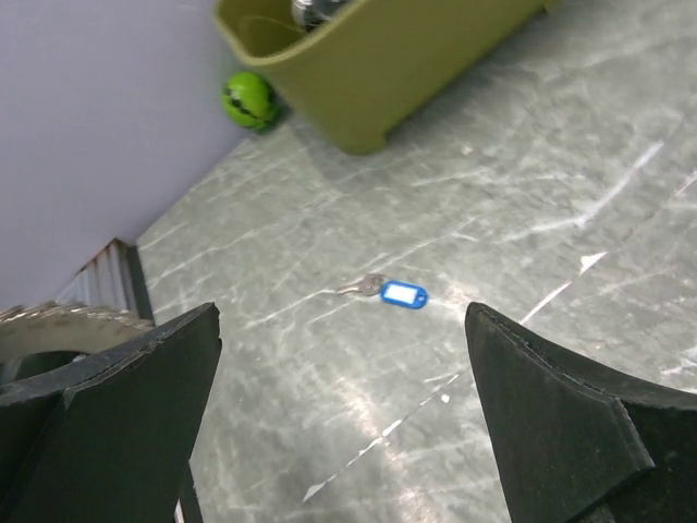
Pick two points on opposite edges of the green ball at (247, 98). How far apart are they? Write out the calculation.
Actual span ~ 8.4 cm
Edge pixels: (228, 79), (271, 122)
Apparent span = sqrt((271 - 228)**2 + (122 - 79)**2) = 61 px
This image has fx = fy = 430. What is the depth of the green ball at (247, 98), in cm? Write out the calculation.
Distance = focal length * actual span / apparent span = 430 * 8.4 / 61 = 59.2 cm
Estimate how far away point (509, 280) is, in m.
0.369
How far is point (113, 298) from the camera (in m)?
0.642
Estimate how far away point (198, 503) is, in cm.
41.2
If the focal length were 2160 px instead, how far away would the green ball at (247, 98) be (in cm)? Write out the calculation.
Distance = focal length * actual span / apparent span = 2160 * 8.4 / 61 = 297.4 cm
